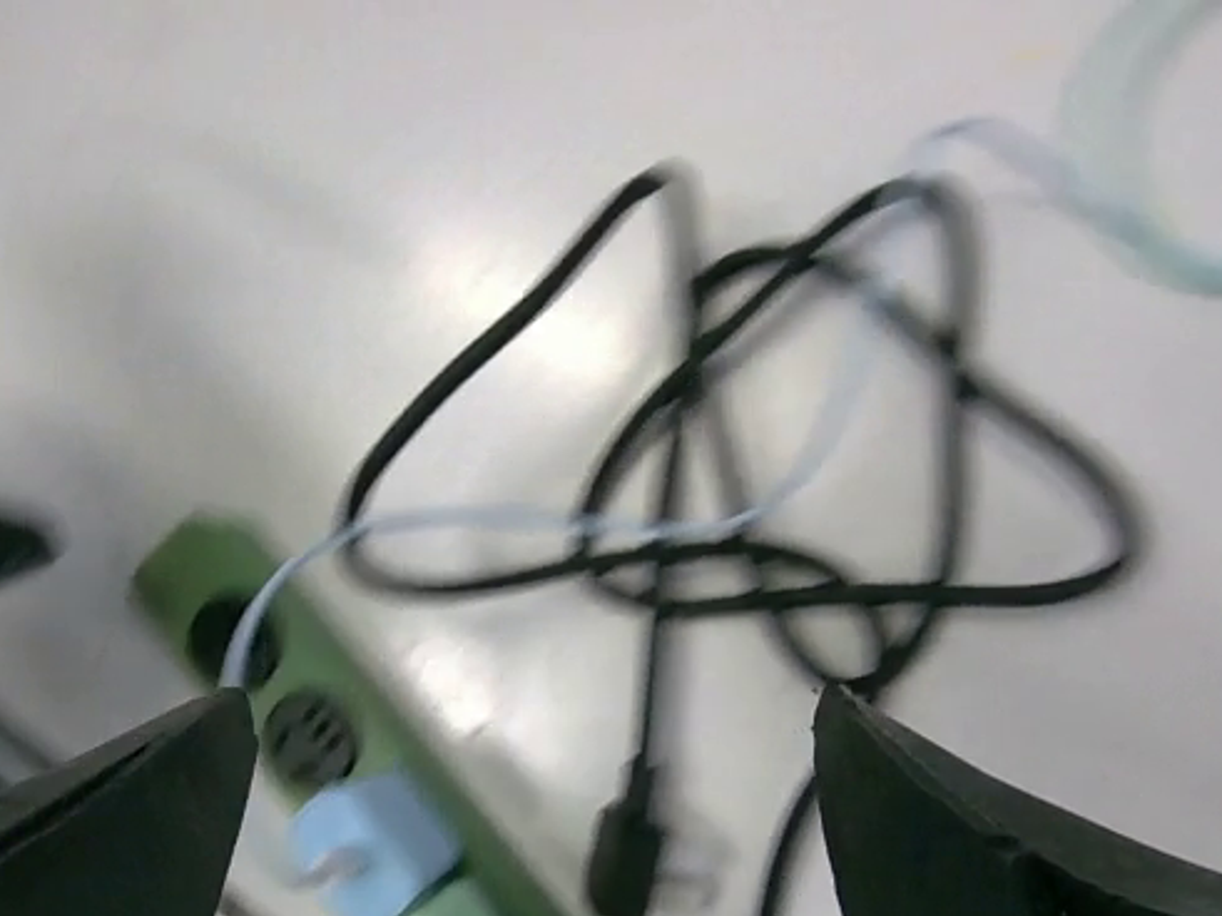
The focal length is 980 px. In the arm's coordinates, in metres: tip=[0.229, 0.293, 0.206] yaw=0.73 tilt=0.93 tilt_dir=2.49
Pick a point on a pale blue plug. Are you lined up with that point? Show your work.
Pale blue plug: at (374, 822)
Where the gripper would land, going straight down: (694, 661)
Offset right in the image ≈ -0.087 m
Offset up in the image ≈ -0.045 m
Image right, in the arm's axes = (cos(yaw), sin(yaw)) = (cos(0.73), sin(0.73)) = (0.745, 0.667)
Image up, in the arm's axes = (-sin(yaw), cos(yaw)) = (-0.667, 0.745)
Move = offset right * image right + offset up * image up = -0.087 * (0.745, 0.667) + (-0.045) * (-0.667, 0.745) = (-0.035, -0.092) m
New position = tip + move = (0.229, 0.293) + (-0.035, -0.092) = (0.194, 0.201) m
Distance to move = sqrt((-0.035)^2 + (-0.092)^2) = 0.098 m
Lined up (within 0.02 m)? 0.098 >= 0.02, so no
